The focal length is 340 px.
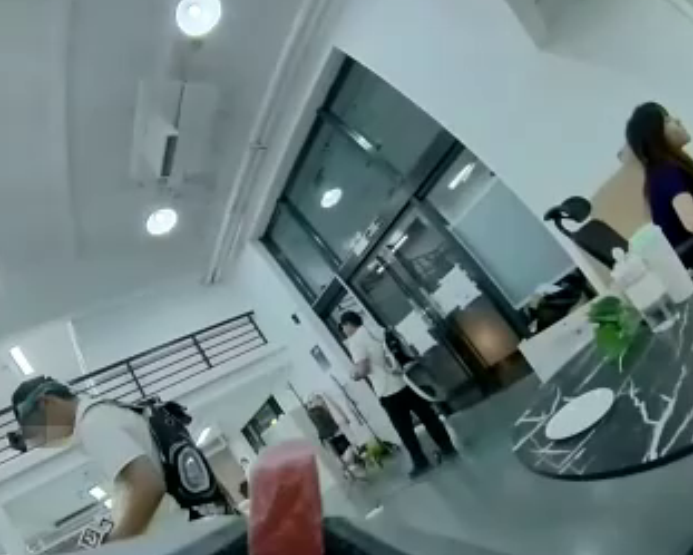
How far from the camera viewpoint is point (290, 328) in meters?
5.904

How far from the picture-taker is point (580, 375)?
0.788 metres

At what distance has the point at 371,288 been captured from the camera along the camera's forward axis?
203.04 inches

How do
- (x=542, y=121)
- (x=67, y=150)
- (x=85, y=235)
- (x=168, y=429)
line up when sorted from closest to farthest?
(x=168, y=429)
(x=542, y=121)
(x=67, y=150)
(x=85, y=235)

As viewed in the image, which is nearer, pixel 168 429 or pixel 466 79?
pixel 168 429

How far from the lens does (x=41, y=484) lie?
2799mm

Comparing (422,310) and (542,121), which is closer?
(542,121)

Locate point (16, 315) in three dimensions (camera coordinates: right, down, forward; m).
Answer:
(-5.949, 0.383, 4.357)

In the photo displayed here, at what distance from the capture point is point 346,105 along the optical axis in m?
4.772

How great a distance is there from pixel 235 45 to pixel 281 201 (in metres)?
2.612

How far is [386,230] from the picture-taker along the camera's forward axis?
15.472 ft

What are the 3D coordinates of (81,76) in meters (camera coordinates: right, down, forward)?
(-3.319, -2.905, 3.475)

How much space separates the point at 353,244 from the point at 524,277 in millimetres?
2399

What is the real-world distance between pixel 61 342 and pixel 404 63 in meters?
7.260

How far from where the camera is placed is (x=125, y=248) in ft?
19.298

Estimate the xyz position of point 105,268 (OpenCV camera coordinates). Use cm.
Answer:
(-464.4, -36.4, 560.0)

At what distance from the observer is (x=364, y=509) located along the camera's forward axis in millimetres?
3014

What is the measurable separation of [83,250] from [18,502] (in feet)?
14.760

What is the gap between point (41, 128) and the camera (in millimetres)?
3466

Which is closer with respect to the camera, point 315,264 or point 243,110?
point 243,110

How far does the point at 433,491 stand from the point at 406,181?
3.502 meters

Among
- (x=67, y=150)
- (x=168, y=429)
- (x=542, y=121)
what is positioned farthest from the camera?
(x=67, y=150)

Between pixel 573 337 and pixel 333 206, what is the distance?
3774mm
